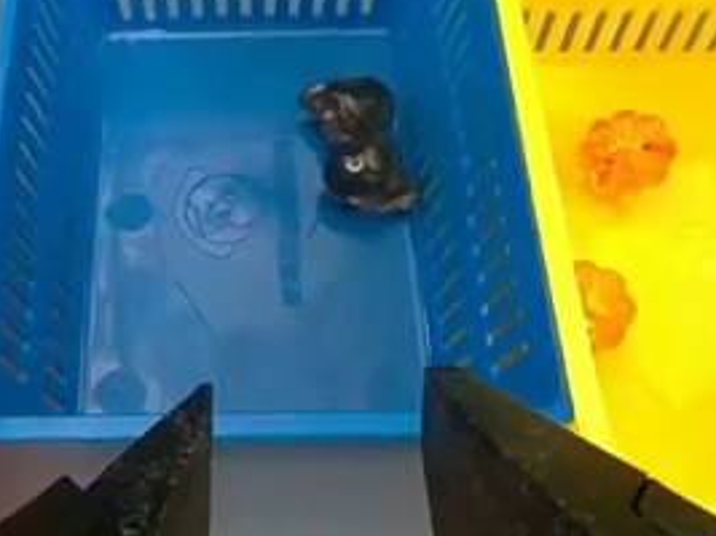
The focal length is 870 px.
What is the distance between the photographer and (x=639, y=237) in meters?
0.239

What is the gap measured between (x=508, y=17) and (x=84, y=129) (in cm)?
10.9

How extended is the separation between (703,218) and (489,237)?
0.267 ft

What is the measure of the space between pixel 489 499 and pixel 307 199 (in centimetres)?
15.6

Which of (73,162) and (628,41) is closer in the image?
(73,162)

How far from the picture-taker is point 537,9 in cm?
24.3

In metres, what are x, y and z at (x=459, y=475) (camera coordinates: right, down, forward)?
(0.010, 0.021, 0.091)

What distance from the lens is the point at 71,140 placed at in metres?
0.212

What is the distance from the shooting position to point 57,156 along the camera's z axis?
0.200 meters

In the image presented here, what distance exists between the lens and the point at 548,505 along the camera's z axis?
74 mm

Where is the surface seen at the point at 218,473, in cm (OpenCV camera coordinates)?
(-3.3, 4.8, 20.2)

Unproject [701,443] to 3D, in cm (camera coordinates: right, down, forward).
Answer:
(7.8, 4.1, 21.8)

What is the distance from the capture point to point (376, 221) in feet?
0.763

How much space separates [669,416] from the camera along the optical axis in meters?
0.219

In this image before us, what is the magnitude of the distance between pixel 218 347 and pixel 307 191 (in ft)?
0.164

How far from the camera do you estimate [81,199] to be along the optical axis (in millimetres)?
216

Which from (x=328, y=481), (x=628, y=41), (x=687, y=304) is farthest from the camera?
(x=628, y=41)

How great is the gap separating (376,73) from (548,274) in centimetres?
10.8

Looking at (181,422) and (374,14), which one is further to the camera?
(374,14)

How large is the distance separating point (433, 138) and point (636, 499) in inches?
6.30

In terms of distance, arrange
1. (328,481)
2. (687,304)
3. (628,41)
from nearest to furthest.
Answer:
(328,481) → (687,304) → (628,41)

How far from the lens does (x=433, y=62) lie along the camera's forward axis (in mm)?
228

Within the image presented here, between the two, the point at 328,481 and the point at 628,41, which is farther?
the point at 628,41
